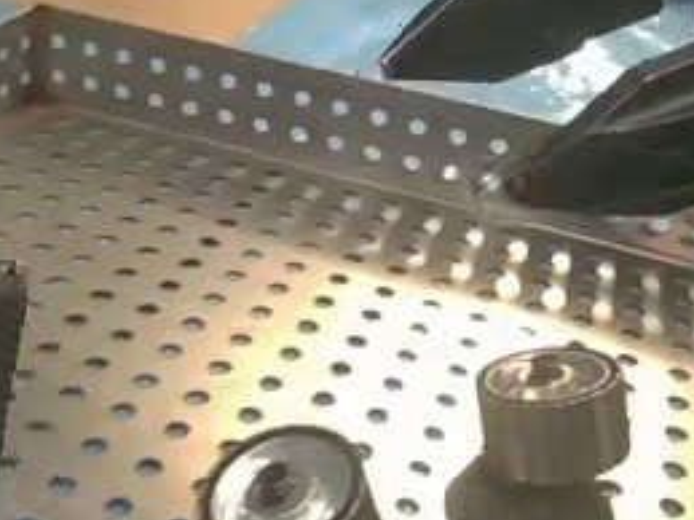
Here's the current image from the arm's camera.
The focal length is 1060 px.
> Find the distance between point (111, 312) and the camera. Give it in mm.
290 millimetres
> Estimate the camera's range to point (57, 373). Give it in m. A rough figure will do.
0.26 metres
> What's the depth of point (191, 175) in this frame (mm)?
368 millimetres
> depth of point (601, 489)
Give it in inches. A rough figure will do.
10 inches
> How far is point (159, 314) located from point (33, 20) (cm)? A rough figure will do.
16 centimetres
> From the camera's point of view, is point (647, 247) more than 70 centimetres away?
No
